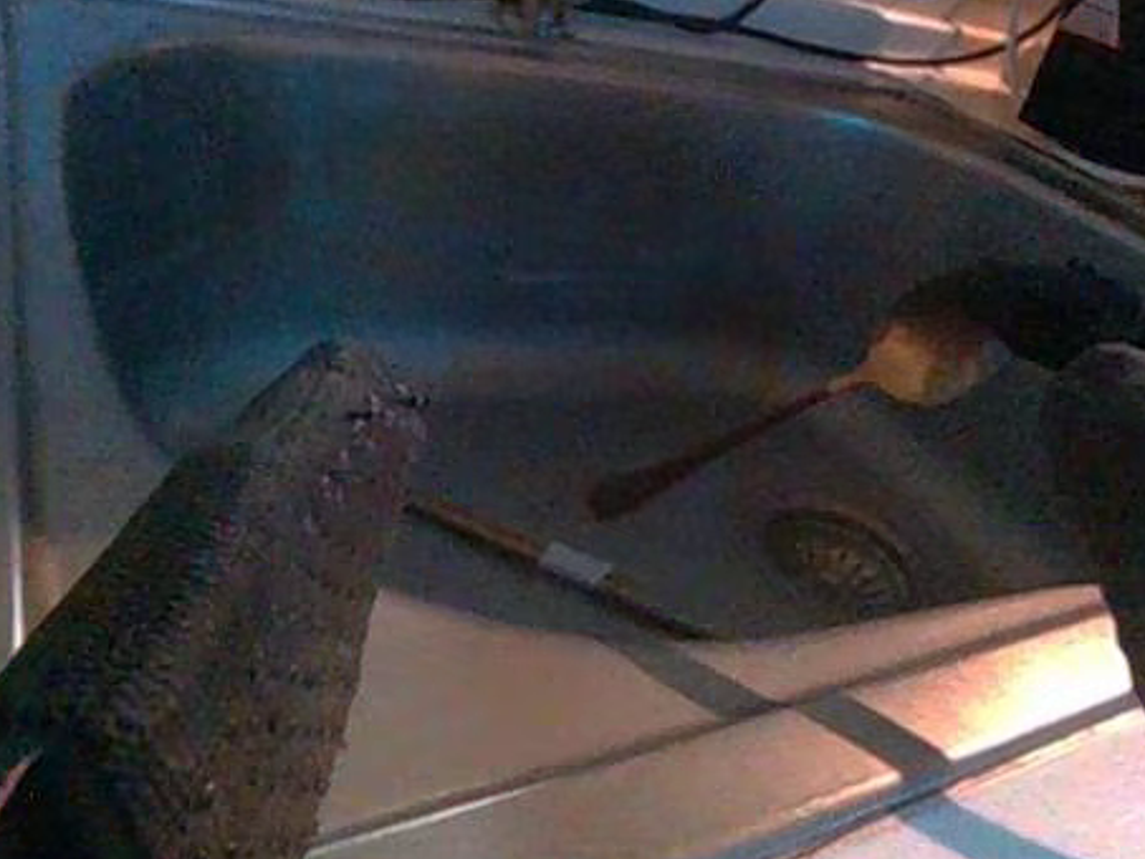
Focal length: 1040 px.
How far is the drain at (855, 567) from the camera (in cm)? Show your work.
Physical size ≈ 8.2 cm
Endpoints: (766, 523), (917, 598)
Size in the image = √((917 - 766)² + (598 - 523)²) = 169 px
Distance = focal length × physical size / size in the image = 1040 × 8.2 / 169 = 50.5 cm
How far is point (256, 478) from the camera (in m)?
0.074
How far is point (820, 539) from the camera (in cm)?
52.8
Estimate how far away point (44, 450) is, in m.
0.184
